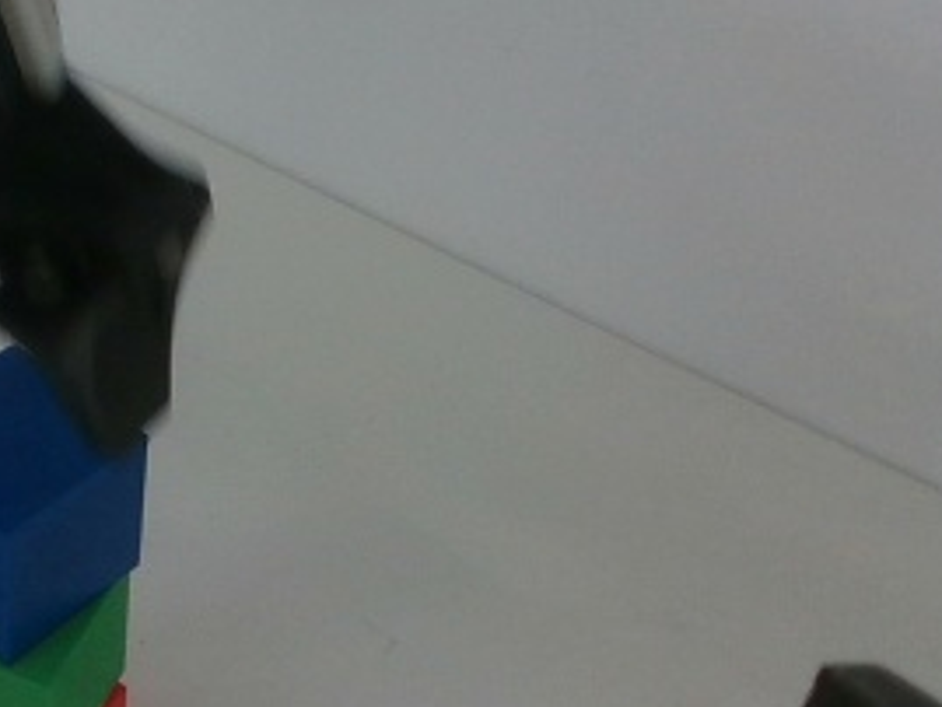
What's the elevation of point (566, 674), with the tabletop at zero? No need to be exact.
around 0 centimeters
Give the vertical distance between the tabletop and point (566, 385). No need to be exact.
around 0 centimeters
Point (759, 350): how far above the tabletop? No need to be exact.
around 2 centimeters
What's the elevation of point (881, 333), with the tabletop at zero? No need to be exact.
around 5 centimeters
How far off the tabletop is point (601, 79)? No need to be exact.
around 11 centimeters
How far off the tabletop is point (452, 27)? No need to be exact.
around 10 centimeters
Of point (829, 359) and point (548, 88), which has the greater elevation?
point (548, 88)
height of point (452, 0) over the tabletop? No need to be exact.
around 11 centimeters
